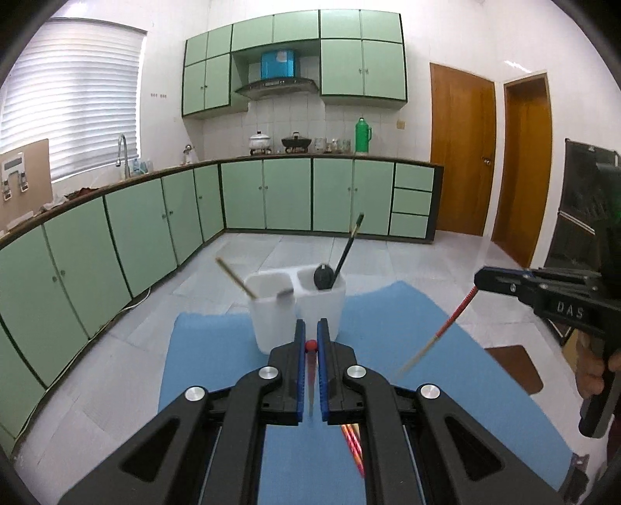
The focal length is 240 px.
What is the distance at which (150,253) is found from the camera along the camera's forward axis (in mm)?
1335

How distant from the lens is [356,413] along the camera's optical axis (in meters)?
0.067

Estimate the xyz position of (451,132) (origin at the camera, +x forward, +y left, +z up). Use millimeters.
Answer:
(1991, -1557, 1457)

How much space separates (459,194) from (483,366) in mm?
2638

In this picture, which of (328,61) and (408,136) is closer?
(328,61)

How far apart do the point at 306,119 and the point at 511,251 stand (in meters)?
2.686

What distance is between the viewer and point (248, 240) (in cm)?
222.1

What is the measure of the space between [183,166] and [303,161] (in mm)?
1028

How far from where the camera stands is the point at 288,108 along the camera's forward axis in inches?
86.71

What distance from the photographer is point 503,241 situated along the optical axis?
2.161 m

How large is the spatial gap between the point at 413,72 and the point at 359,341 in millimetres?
2788

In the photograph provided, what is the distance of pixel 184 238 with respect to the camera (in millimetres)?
1716

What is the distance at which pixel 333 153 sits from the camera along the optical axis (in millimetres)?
1965

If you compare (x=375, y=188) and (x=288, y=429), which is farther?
(x=375, y=188)

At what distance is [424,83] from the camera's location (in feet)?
5.883

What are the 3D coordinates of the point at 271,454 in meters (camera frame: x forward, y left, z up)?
(0.219, 0.048, -0.233)

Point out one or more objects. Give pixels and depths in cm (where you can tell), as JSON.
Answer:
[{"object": "white two-compartment utensil holder", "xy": [297, 307], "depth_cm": 33.8}, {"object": "black ladle", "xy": [324, 276], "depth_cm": 38.2}, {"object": "red-tipped chopstick", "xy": [311, 346]}, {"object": "wooden chopstick", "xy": [233, 277]}, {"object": "blue mat", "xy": [210, 350], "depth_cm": 37.5}]

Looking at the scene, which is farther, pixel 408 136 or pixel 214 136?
pixel 214 136
